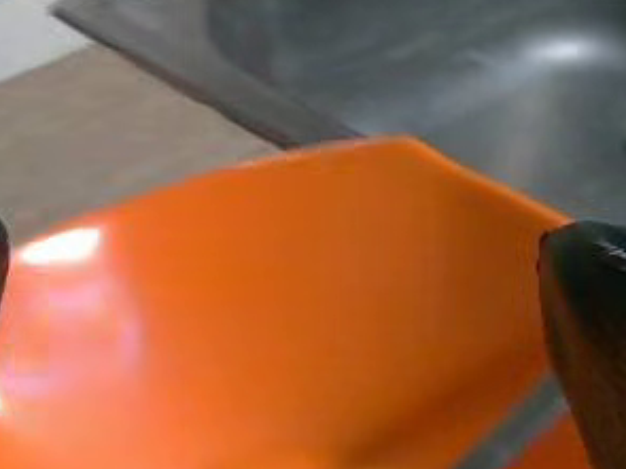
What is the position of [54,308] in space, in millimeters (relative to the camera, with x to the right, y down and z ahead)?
(-64, 19, 207)

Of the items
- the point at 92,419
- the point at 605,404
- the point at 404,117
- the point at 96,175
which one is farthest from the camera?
the point at 404,117

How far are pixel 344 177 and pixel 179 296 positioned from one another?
0.174ft

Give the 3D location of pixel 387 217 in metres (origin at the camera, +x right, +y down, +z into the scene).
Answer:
(0.019, -0.004, 0.226)

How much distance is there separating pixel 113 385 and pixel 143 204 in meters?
0.05

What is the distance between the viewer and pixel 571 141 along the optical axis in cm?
68.4

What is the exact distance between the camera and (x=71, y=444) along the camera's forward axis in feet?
0.68

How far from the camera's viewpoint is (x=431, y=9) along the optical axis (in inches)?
25.65

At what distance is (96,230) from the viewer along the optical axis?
8.43 inches

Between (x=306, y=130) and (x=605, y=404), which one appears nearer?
(x=605, y=404)

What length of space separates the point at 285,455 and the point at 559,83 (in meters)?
0.57

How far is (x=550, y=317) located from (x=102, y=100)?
315mm

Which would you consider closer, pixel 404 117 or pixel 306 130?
pixel 306 130

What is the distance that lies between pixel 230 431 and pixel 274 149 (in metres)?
0.15

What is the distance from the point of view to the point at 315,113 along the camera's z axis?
372 millimetres

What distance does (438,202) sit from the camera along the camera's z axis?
8.79 inches

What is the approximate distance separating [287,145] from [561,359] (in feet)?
0.85

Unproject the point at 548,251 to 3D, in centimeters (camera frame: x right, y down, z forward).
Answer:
(2.6, 0.2, 10.2)

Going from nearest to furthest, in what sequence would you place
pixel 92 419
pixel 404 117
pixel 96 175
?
pixel 92 419 → pixel 96 175 → pixel 404 117

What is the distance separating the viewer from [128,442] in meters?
0.21

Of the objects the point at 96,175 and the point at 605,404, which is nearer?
the point at 605,404

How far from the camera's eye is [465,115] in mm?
695

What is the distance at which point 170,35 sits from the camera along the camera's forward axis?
1.421 feet
